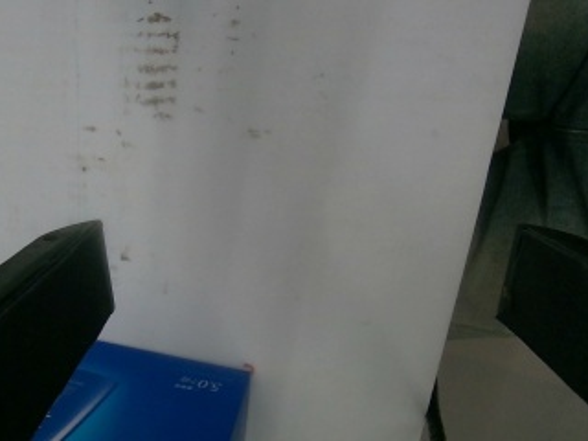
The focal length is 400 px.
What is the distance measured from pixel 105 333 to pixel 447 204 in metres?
0.292

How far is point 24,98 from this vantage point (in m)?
0.292

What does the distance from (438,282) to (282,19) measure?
21.6 cm

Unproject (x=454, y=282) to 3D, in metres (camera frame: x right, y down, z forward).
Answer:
(0.116, 0.045, 0.299)

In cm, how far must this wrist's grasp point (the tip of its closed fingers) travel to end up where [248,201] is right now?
18.7

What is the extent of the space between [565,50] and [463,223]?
205mm

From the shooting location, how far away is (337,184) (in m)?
0.290

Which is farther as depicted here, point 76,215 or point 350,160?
point 76,215

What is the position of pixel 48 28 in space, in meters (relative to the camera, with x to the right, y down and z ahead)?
(-0.181, -0.142, 0.279)

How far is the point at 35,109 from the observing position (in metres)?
0.293

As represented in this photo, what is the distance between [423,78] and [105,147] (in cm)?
23.4

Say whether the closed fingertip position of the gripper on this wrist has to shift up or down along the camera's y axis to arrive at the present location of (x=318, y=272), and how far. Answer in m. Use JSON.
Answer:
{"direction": "down", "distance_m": 0.032}

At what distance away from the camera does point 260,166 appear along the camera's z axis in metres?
0.290

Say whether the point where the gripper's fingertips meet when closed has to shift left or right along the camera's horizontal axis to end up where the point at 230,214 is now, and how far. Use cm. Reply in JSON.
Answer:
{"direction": "left", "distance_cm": 4.9}

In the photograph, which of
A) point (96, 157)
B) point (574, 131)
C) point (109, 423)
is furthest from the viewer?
point (574, 131)

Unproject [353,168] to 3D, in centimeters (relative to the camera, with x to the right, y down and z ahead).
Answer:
(4.2, -3.7, 28.6)

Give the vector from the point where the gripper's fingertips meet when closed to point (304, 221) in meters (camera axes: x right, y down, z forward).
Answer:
(0.006, -0.007, 0.183)

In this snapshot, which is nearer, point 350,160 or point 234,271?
point 350,160

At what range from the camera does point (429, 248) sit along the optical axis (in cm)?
29.5

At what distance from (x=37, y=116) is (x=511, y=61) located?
13.38 inches

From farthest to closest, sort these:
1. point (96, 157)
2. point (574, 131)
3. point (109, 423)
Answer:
point (574, 131), point (96, 157), point (109, 423)

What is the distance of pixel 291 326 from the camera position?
1.035 ft

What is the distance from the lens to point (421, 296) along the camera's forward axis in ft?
0.995

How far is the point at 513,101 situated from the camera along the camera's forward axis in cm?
42.7

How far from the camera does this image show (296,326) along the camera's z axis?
12.41 inches

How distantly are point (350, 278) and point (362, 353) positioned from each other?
0.063 m
